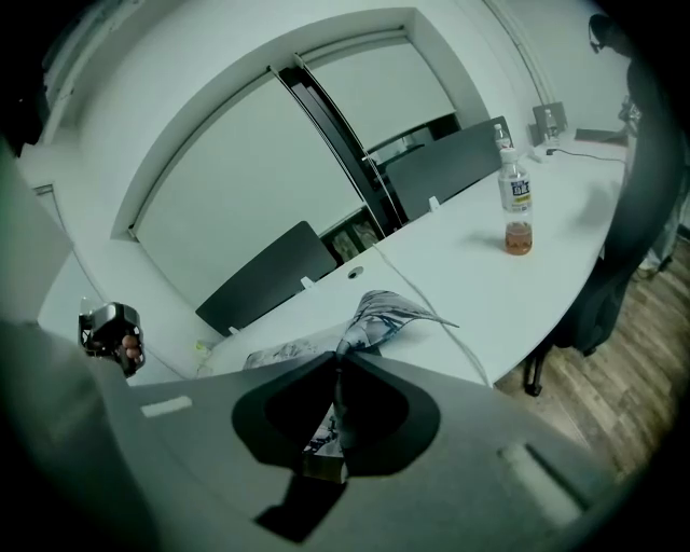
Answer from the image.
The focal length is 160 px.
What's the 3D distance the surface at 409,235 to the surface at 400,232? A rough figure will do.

6cm

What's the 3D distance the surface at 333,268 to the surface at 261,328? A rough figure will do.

43cm

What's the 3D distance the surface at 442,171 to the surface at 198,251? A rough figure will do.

126cm

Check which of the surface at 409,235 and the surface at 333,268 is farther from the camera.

the surface at 333,268

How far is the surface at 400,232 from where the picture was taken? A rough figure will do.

63cm

